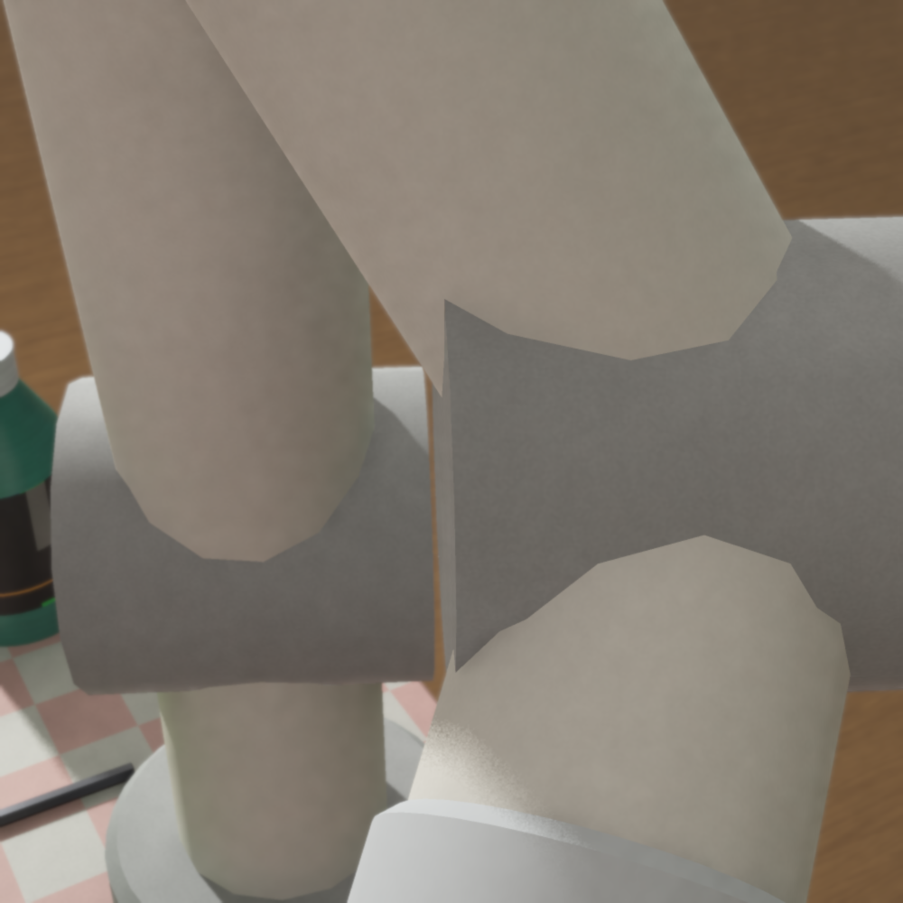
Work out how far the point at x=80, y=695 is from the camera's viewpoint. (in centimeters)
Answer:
53.3 cm
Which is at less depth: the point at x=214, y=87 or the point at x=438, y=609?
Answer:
The point at x=214, y=87
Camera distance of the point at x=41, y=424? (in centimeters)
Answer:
52.4 cm
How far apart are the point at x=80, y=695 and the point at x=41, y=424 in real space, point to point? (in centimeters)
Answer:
9.7 cm
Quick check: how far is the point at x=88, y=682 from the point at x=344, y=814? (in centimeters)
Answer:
8.7 cm
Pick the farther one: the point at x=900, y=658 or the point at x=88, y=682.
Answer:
The point at x=88, y=682
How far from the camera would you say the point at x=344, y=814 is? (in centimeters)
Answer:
40.8 cm
